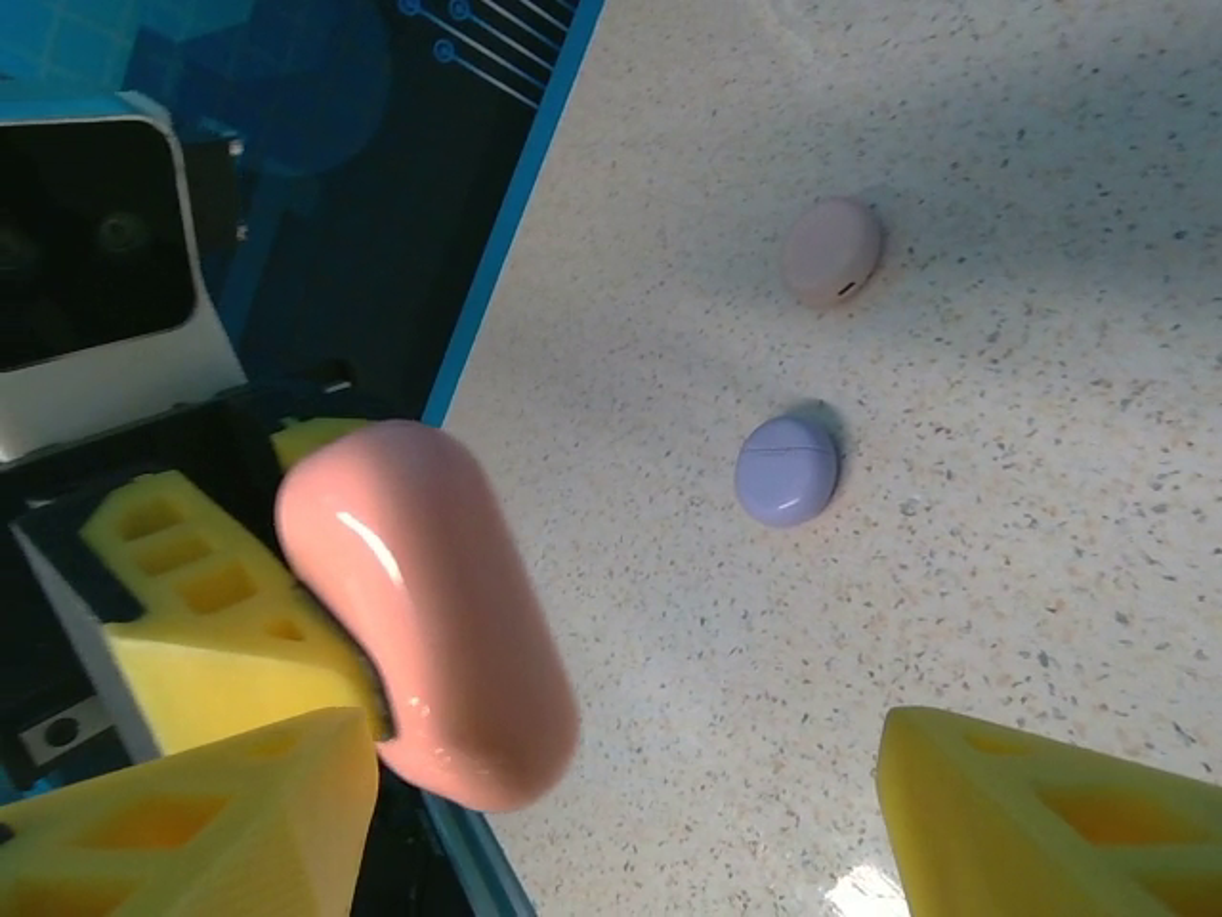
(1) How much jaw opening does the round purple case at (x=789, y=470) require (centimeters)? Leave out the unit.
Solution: 4.6
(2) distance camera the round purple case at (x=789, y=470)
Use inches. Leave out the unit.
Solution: 12.4
